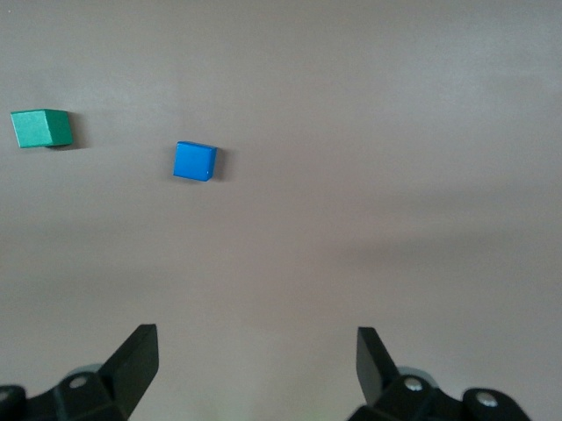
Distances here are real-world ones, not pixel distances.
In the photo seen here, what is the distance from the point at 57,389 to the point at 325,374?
23.15 inches

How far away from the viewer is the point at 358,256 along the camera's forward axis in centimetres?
56.5

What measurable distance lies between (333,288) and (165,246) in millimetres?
288

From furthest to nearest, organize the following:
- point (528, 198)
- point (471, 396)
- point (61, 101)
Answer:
1. point (528, 198)
2. point (61, 101)
3. point (471, 396)

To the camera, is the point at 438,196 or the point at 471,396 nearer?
the point at 471,396

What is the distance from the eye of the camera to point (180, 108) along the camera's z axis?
509 mm

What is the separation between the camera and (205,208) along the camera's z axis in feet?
1.785

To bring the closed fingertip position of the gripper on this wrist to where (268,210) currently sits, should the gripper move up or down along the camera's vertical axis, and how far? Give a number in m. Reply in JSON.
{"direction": "up", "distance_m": 0.061}

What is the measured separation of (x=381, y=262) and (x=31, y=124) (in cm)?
56.2

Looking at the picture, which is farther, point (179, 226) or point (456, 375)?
point (456, 375)

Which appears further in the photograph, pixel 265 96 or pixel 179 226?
pixel 179 226

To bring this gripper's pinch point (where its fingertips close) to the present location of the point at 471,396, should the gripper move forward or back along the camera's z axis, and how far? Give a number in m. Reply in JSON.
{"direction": "back", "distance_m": 0.065}

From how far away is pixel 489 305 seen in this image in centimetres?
58.8

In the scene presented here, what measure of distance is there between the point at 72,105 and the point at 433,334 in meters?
0.702

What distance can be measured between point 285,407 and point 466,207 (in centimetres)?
48.3

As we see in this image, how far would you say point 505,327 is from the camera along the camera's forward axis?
0.598 m

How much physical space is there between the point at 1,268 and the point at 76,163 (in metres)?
0.230

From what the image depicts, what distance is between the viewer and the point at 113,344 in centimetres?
59.8

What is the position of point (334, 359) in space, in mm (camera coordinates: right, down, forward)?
(92, 266, 610)

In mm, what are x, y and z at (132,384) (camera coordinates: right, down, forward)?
(-56, 64, 125)

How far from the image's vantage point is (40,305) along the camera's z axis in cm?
57.9

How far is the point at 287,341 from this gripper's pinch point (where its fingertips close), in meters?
0.469

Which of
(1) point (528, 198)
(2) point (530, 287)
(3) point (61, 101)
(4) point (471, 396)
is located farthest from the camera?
(2) point (530, 287)

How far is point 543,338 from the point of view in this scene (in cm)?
60.4

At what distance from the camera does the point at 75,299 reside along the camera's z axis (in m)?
0.577

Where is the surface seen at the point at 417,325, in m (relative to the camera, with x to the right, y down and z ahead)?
(0.237, 0.201, 0.596)

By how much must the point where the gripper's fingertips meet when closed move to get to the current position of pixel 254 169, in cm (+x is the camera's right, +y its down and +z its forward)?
(-3.4, -12.6, 36.7)
